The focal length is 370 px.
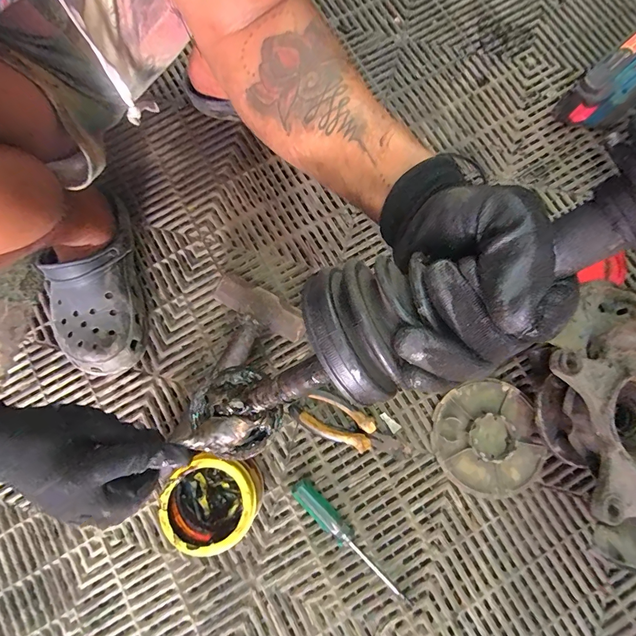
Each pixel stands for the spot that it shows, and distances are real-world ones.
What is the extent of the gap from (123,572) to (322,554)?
24.2cm

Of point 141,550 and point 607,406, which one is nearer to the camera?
point 607,406

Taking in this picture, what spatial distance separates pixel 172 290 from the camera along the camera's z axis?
51.8 cm

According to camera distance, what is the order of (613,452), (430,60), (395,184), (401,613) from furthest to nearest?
(430,60) → (401,613) → (613,452) → (395,184)

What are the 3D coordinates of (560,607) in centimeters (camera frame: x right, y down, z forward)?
(27.9, 33.3, 42.6)

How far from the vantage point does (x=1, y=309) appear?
0.53m

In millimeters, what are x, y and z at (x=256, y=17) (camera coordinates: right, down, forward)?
(-42, -207, 255)

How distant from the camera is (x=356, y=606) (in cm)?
43.4

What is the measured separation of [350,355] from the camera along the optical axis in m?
0.19

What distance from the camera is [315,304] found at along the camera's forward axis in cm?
20.3

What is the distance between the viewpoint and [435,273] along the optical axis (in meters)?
0.18

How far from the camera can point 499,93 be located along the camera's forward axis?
555 millimetres

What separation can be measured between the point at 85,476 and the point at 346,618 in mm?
344

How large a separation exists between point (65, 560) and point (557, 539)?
59.7cm

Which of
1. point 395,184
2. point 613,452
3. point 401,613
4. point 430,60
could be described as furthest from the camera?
point 430,60

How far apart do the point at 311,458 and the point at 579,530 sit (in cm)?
33.1

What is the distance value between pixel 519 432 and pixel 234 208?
48.2cm

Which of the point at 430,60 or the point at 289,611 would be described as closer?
the point at 289,611

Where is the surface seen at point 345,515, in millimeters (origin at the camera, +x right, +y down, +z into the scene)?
(34, 242, 453)

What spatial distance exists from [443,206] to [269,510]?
1.381 feet

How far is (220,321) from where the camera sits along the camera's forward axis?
510 millimetres

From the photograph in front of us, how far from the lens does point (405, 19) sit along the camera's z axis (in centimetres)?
57.7

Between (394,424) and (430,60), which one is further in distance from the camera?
(430,60)
